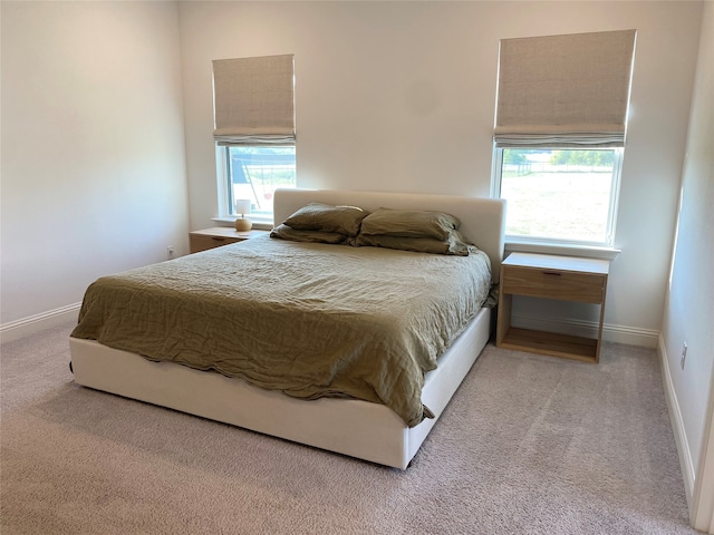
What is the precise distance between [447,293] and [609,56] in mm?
2063

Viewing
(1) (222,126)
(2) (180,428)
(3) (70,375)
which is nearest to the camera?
(2) (180,428)

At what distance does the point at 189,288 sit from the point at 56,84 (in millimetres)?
2261

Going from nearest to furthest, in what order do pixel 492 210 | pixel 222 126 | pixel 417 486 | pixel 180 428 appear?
pixel 417 486 → pixel 180 428 → pixel 492 210 → pixel 222 126

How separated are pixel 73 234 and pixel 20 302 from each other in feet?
2.08

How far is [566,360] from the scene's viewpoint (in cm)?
335

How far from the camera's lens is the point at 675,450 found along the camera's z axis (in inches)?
91.2

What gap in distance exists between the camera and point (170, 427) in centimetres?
248

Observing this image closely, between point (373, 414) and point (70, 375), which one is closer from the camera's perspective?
point (373, 414)

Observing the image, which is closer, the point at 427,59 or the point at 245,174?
the point at 427,59

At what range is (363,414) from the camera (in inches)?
83.7

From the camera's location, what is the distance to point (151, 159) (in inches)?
182

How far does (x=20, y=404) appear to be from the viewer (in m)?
2.70

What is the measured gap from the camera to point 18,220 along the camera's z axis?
357 cm

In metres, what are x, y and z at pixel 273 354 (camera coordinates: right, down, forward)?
(-0.37, 0.39, 2.30)

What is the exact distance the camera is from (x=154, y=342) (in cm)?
257

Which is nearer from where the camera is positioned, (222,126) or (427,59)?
(427,59)

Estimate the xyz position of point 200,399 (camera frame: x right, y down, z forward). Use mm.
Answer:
(-773, 652, 2512)

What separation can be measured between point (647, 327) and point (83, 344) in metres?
3.64

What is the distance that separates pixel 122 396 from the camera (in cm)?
276

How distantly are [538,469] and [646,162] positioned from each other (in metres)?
2.31

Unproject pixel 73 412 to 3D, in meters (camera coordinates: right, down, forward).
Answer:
(-1.45, 0.75, 2.61)

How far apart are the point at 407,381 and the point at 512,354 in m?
1.62
